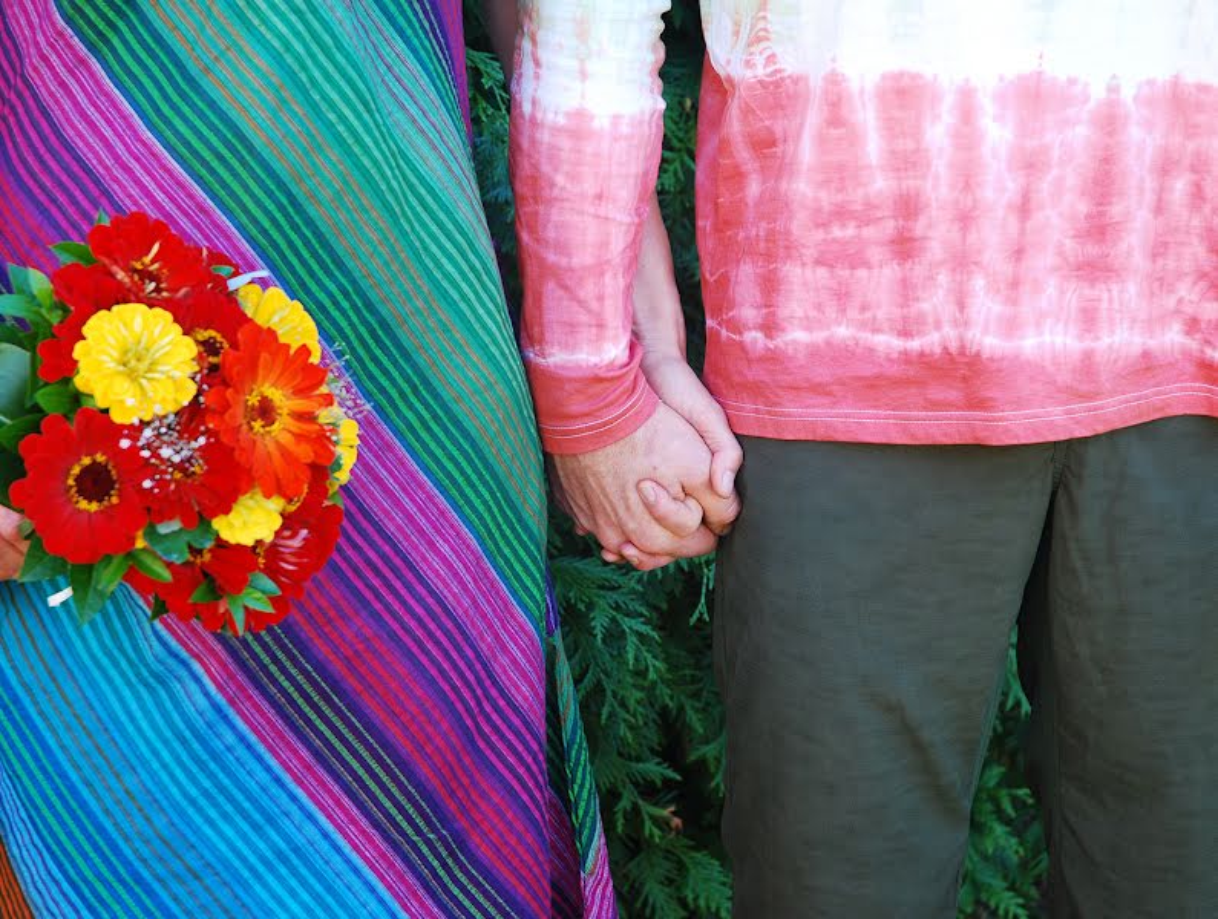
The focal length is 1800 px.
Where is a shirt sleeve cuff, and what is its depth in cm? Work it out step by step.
Position in the image: (590, 403)
Opposite edges: (536, 412), (654, 394)
Apparent span = √((654 - 536)² + (412 - 394)²) = 119 px
Real span ≈ 9.0 cm
Depth = focal length × real span / apparent span = 1800 × 9.0 / 119 = 136.1 cm
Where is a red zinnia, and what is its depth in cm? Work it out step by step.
Position in the image: (273, 411)
Opposite edges: (248, 325), (296, 497)
Apparent span = √((296 - 248)² + (497 - 325)²) = 179 px
Real span ≈ 10.4 cm
Depth = focal length × real span / apparent span = 1800 × 10.4 / 179 = 104.6 cm
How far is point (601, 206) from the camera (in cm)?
132.1
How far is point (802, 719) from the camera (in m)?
1.370
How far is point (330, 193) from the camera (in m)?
1.224
